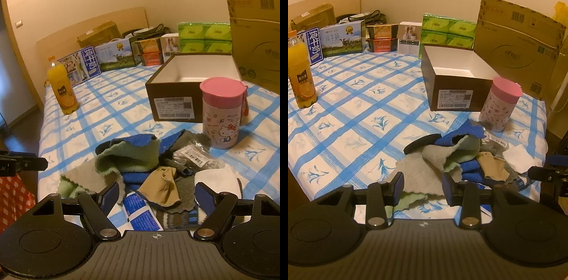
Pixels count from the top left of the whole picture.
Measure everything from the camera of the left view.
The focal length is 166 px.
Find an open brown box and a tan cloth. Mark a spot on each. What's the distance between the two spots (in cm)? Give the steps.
Open brown box: pixel (175, 96), depth: about 40.1 cm
Tan cloth: pixel (161, 189), depth: about 24.9 cm
Gap across the image: about 19.4 cm
Depth gap = 40.1 - 24.9 = 15.2 cm
Total distance = sqrt(gap across the image^2 + depth gap^2) = sqrt(19.4^2 + 15.2^2) = 24.6 cm
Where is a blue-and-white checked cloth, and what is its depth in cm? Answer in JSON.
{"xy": [104, 107], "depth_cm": 61.5}
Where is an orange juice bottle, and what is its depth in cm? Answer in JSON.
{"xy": [62, 89], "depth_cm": 59.1}
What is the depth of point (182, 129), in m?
0.422
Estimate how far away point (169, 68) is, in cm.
56.6
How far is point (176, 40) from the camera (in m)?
0.719
